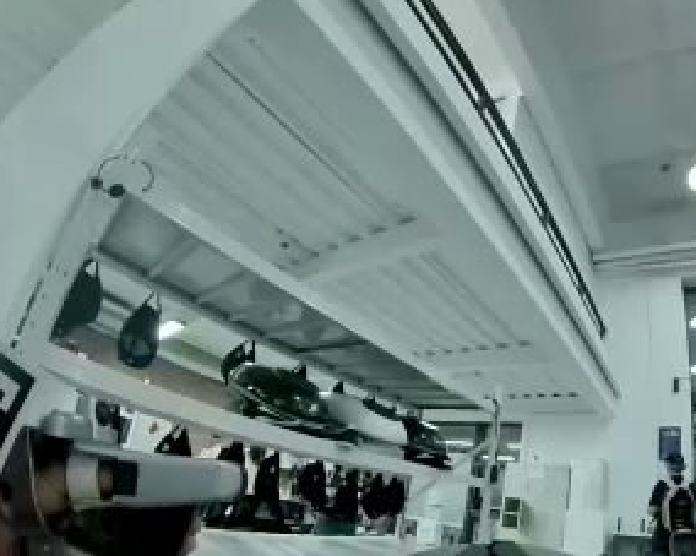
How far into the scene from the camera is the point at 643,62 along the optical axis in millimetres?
3232

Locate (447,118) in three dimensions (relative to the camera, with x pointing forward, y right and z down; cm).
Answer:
(179.3, 43.6, -79.6)

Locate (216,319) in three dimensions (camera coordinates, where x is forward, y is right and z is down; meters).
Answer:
(1.636, -0.551, 0.158)

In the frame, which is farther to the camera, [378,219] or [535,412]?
[535,412]

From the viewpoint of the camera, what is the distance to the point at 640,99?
3.559m

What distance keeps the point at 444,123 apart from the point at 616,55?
342.7 cm

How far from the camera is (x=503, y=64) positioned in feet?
11.887

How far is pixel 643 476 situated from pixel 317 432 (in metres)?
4.414

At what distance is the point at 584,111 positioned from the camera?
4063 mm

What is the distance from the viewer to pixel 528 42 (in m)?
3.352

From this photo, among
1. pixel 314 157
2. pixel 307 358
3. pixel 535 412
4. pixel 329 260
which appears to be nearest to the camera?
pixel 307 358

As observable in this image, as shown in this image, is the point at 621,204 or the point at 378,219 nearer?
the point at 378,219

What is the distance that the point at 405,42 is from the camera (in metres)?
1.518

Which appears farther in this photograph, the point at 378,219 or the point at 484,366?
the point at 484,366

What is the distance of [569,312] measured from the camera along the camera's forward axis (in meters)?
2.716

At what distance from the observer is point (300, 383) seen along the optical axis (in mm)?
1331

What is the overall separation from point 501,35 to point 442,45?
4.689 ft

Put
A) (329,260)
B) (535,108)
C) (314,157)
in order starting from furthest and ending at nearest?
(535,108), (329,260), (314,157)

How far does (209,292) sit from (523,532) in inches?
172.80

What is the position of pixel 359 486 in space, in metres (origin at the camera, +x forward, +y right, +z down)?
(1.846, -0.003, 1.100)

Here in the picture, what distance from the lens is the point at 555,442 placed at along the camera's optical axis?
4.184 m

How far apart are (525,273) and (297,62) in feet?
5.610

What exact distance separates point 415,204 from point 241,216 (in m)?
1.510
